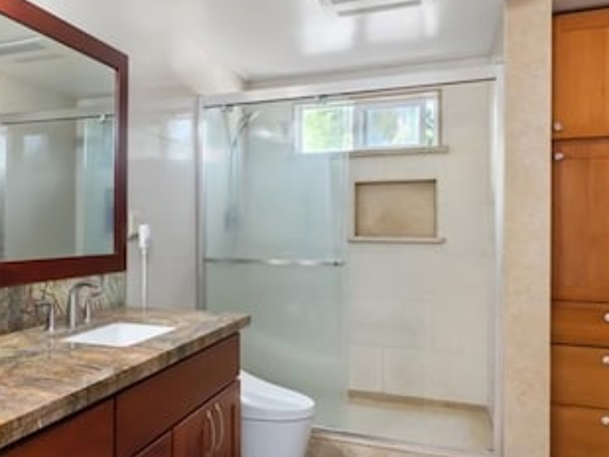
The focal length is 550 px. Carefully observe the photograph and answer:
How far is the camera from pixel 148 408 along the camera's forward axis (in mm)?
1352

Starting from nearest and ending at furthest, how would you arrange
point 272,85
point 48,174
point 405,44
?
point 48,174, point 405,44, point 272,85

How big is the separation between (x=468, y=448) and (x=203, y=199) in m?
1.77

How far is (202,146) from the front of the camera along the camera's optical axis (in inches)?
116

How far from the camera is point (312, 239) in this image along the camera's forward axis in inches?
115

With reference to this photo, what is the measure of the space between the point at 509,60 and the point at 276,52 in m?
1.21

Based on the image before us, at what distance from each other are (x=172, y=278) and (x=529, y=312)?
5.17 ft

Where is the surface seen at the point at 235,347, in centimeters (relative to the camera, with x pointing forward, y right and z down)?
(198, -26, 43)

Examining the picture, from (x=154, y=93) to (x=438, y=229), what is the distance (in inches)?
75.9

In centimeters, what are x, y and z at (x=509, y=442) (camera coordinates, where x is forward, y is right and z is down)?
(259, 85, 92)

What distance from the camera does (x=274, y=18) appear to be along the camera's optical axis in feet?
8.71

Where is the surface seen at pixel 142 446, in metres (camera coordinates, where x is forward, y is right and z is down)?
(1.32, -0.41, 0.55)

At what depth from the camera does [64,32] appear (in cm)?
177

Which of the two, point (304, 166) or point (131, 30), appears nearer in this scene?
point (131, 30)

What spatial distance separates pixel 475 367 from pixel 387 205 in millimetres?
1086

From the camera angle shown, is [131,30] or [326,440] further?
[326,440]

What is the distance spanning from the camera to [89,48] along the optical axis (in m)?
1.91

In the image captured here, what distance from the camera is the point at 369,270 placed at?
3.66 metres

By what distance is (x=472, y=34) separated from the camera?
10.2 ft

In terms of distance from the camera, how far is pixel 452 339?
3562 mm

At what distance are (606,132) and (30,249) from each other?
2.44 meters

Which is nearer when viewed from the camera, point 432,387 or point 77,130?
point 77,130

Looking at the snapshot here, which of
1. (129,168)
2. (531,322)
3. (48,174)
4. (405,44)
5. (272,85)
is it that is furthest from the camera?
(272,85)
